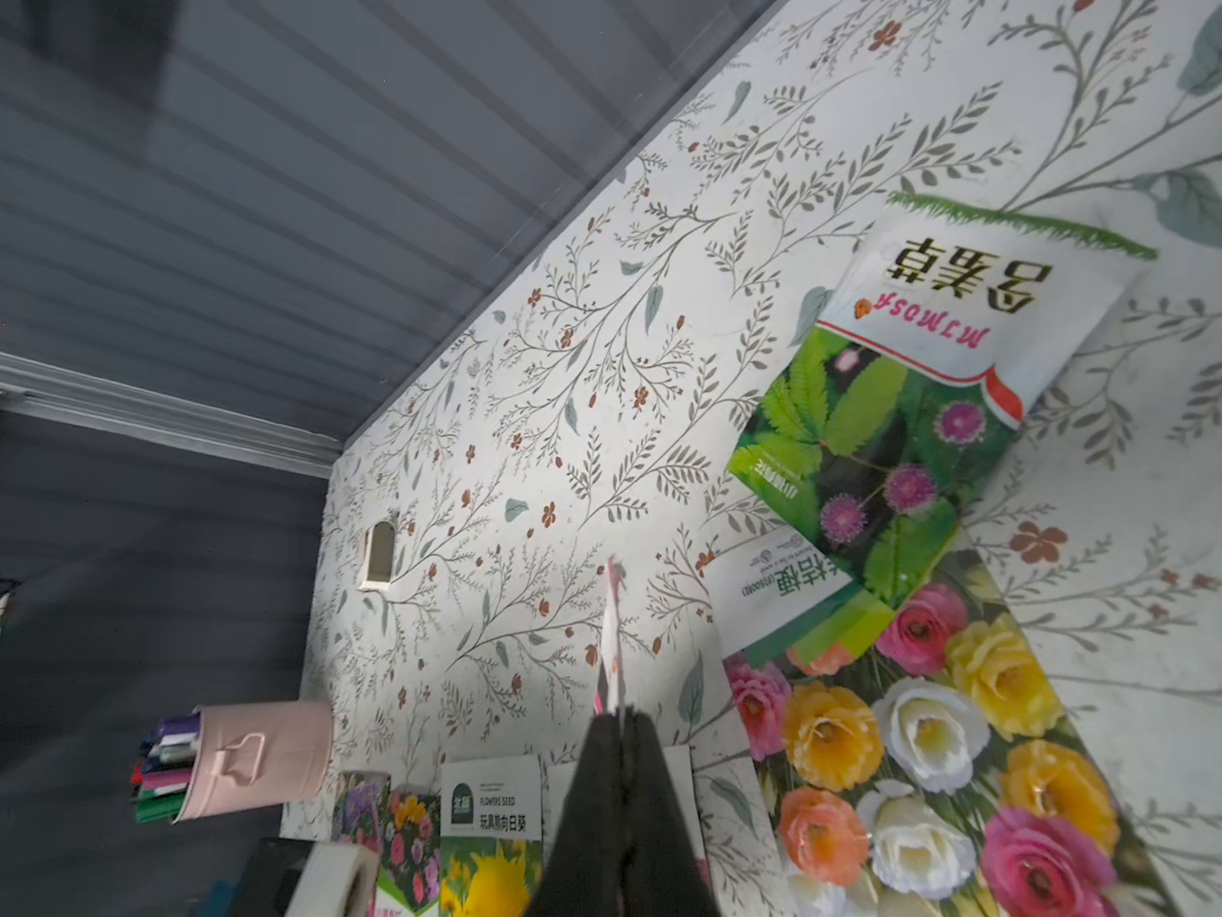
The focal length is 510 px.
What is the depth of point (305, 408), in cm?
72.7
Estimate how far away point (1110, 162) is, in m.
0.191
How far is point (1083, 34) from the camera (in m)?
0.208
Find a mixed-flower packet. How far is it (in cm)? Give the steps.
Location: (937, 794)
Edges: (785, 865), (1073, 729)
Span in the image = sqrt((1073 - 785)^2 + (865 - 729)^2) = 318 px
Actual span: about 11.5 cm
Depth = focal length * actual span / span in the image = 510 * 11.5 / 318 = 18.4 cm
